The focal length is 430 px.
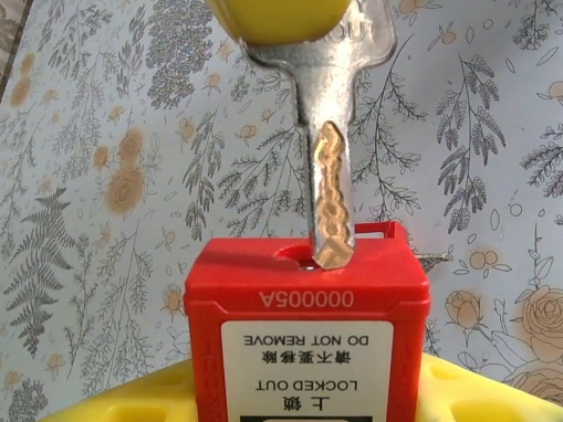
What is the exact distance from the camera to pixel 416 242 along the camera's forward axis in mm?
236

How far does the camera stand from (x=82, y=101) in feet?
1.498

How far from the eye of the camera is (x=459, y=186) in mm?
233

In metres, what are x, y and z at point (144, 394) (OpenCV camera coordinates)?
(-0.023, 0.031, 0.074)

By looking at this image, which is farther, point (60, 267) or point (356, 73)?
point (60, 267)

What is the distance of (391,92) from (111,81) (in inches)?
11.72

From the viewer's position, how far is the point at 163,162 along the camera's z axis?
364 mm

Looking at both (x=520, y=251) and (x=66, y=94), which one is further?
(x=66, y=94)

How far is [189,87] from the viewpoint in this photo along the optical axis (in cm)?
37.5

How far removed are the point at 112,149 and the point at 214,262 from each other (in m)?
0.369

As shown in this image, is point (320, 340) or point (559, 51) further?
point (559, 51)

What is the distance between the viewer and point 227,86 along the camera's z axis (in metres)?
0.351

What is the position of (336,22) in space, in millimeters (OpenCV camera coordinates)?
(8, -27, 63)

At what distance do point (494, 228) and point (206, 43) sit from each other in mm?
286

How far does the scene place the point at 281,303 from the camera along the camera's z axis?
65 millimetres

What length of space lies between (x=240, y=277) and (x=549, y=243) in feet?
0.631

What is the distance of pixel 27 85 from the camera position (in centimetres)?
53.0
